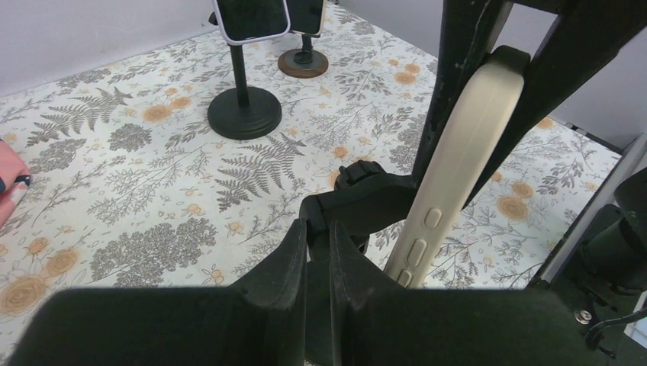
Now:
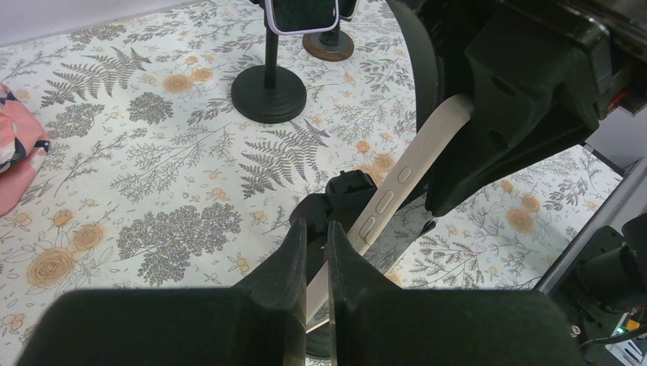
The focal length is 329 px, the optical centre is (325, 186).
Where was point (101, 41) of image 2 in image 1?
[87, 84]
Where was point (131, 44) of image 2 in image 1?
[115, 84]
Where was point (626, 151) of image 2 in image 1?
[623, 128]
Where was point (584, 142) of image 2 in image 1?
[575, 126]
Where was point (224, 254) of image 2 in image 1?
[198, 267]
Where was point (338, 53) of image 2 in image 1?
[312, 70]
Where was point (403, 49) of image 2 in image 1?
[377, 60]
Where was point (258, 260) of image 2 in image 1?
[233, 270]
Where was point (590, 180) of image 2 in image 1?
[585, 161]
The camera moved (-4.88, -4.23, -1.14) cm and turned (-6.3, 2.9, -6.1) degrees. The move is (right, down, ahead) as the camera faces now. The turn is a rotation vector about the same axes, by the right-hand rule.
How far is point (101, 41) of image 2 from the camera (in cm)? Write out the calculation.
In image 1: (87, 84)
Lens distortion: small
Without the rotation = (87, 84) rotated by (6.3, -2.9, 6.1) degrees = (64, 9)
Disparity in x = 64 - 101 = -37 px
Pixels from centre = 64 - 325 = -261 px
Depth = (focal length * move right - pixels from centre * move ahead) / disparity = (329 * (-4.88) - (-261) * (-1.14)) / (-37) = (-1605.52 - 297.54) / (-37) = -1903.06 / (-37) = 51.4 cm
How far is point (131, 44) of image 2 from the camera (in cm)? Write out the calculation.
In image 1: (115, 84)
Lens distortion: small
Without the rotation = (115, 84) rotated by (6.3, -2.9, 6.1) degrees = (95, 13)
Disparity in x = 95 - 131 = -36 px
Pixels from centre = 95 - 325 = -230 px
Depth = (focal length * move right - pixels from centre * move ahead) / disparity = (329 * (-4.88) - (-230) * (-1.14)) / (-36) = (-1605.52 - 262.2) / (-36) = -1867.72 / (-36) = 51.9 cm
